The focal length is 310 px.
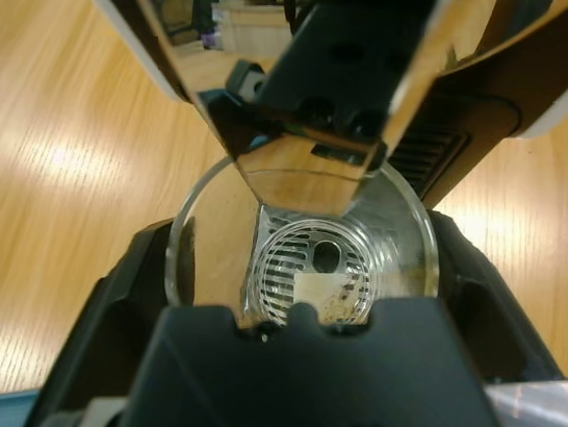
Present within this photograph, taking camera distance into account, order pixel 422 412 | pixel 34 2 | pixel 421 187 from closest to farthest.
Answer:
1. pixel 422 412
2. pixel 421 187
3. pixel 34 2

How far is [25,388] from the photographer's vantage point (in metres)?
0.189

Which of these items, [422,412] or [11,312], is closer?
[422,412]

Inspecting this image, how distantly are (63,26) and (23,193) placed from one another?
0.151m

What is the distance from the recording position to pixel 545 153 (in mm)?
187

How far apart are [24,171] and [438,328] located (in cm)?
29.5

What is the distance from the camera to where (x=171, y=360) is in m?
0.048

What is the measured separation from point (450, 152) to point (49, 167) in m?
0.267

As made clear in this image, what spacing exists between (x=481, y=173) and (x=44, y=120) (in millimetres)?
318

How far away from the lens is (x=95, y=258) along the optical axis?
210mm

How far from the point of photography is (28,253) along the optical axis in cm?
21.8

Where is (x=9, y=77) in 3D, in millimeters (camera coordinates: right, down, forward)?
(-229, -113, 272)

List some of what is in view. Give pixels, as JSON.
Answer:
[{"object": "small clear glass", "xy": [409, 242]}, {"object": "chrome spout", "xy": [317, 173]}]

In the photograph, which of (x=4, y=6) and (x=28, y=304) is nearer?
(x=28, y=304)

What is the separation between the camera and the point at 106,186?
0.226 m

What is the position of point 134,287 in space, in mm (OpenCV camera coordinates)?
(-39, 19, 81)

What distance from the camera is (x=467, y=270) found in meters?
0.078

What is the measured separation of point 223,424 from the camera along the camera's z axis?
0.040m
